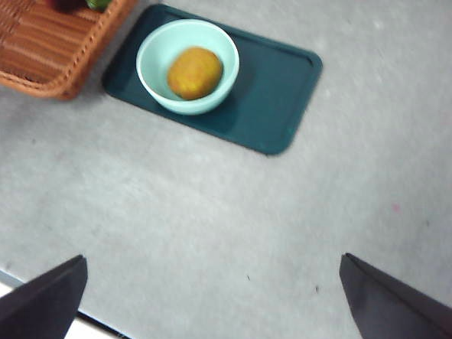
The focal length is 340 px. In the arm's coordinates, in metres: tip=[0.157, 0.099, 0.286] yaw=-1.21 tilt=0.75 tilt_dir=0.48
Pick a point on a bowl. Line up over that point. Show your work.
Bowl: pixel (154, 64)
Going straight down, the gripper lands at: (237, 301)
Offset right in the image ≈ -0.098 m
Offset up in the image ≈ 0.274 m
Image right, in the arm's axes = (cos(yaw), sin(yaw)) = (cos(-1.21), sin(-1.21)) = (0.353, -0.936)
Image up, in the arm's axes = (-sin(yaw), cos(yaw)) = (0.936, 0.353)
Move = offset right × image right + offset up × image up = -0.098 × (0.353, -0.936) + 0.274 × (0.936, 0.353) = (0.222, 0.188) m
Goal = tip + move = (0.157, 0.099) + (0.222, 0.188) = (0.379, 0.287) m
Distance to move = √(0.222² + 0.188²) = 0.291 m
Lined up before moving (within 0.02 m)? 0.291 ≥ 0.02, so no
